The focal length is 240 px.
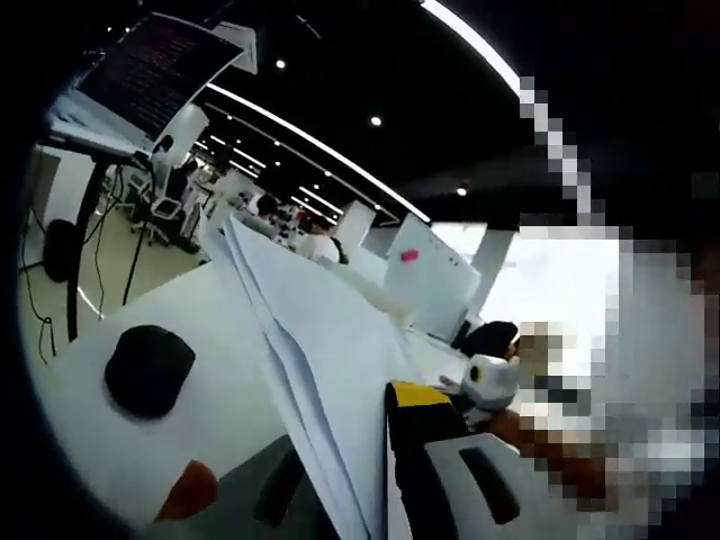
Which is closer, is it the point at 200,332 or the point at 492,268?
the point at 200,332

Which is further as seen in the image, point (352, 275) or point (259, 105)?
point (259, 105)

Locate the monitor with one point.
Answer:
(158,70)

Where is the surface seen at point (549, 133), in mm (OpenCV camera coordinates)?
(1367, -1120, 1307)

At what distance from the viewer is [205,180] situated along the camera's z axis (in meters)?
2.476

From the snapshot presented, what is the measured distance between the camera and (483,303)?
3089mm

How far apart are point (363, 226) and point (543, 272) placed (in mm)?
4265

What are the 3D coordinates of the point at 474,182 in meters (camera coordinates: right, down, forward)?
(1.345, -1.279, 3.066)

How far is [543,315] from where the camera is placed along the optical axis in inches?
87.16

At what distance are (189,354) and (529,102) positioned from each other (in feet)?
6.841

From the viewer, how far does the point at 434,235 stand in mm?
1512

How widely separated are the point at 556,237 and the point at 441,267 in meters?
2.127

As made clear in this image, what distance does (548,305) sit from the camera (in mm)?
2214

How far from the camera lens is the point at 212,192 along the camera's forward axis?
258.1cm

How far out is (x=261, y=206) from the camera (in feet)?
7.049

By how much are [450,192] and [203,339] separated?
3914 millimetres

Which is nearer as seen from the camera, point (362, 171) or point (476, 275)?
point (476, 275)

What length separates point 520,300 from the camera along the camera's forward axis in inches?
102.12
